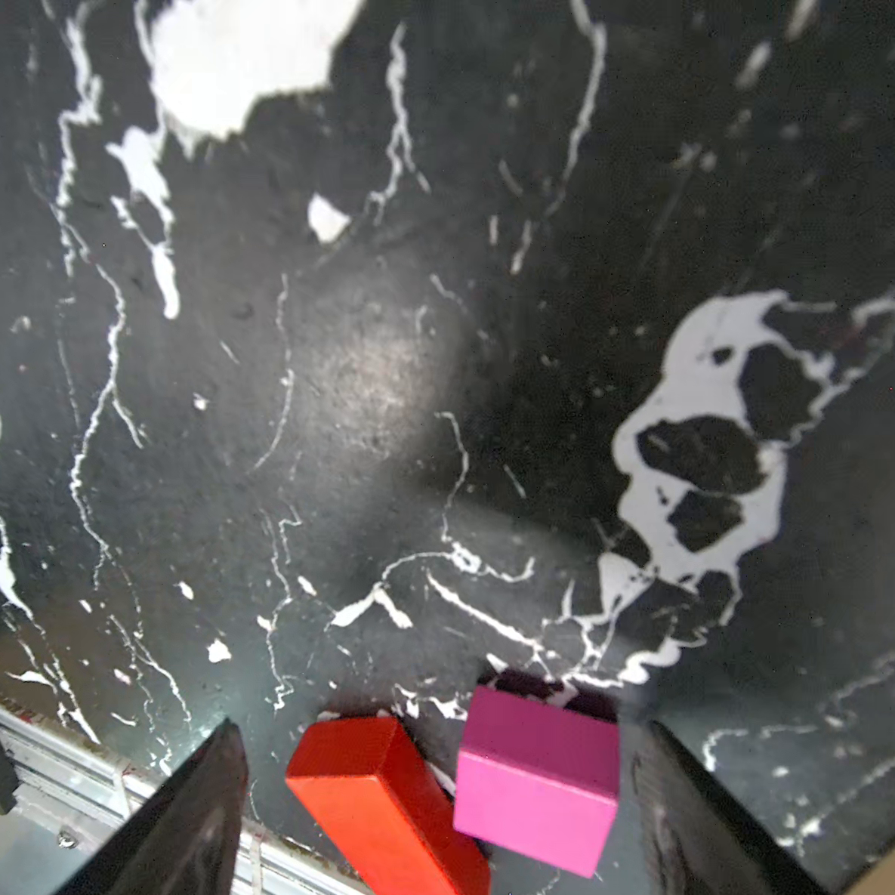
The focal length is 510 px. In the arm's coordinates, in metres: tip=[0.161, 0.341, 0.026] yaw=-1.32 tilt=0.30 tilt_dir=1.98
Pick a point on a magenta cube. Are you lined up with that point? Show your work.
Magenta cube: at (536, 797)
Spot straight below the gripper: (465, 686)
Error right in the picture ≈ 0.018 m
Error up in the picture ≈ -0.011 m
Picture right, in the arm's axes = (cos(yaw), sin(yaw)) = (cos(-1.32), sin(-1.32)) = (0.248, -0.969)
Picture up, in the arm's axes = (-sin(yaw), cos(yaw)) = (0.969, 0.248)
Move = error right * picture right + error up * picture up = 0.018 * (0.248, -0.969) + (-0.011) * (0.969, 0.248) = (-0.006, -0.020) m
Target = tip + move = (0.161, 0.341) + (-0.006, -0.020) = (0.155, 0.321) m
Distance to move = sqrt((-0.006)^2 + (-0.020)^2) = 0.021 m
Lined up (within 0.02 m)? 0.021 >= 0.02, so no
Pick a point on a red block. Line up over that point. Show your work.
Red block: at (360, 779)
Spot straight below the gripper: (465, 686)
Error right in the picture ≈ -0.021 m
Error up in the picture ≈ -0.025 m
Picture right, in the arm's axes = (cos(yaw), sin(yaw)) = (cos(-1.32), sin(-1.32)) = (0.248, -0.969)
Picture up, in the arm's axes = (-sin(yaw), cos(yaw)) = (0.969, 0.248)
Move = error right * picture right + error up * picture up = -0.021 * (0.248, -0.969) + (-0.025) * (0.969, 0.248) = (-0.029, 0.014) m
Target = tip + move = (0.161, 0.341) + (-0.029, 0.014) = (0.132, 0.355) m
Distance to move = sqrt((-0.029)^2 + 0.014^2) = 0.032 m
Lined up before the move (within 0.02 m)? 0.032 >= 0.02, so no
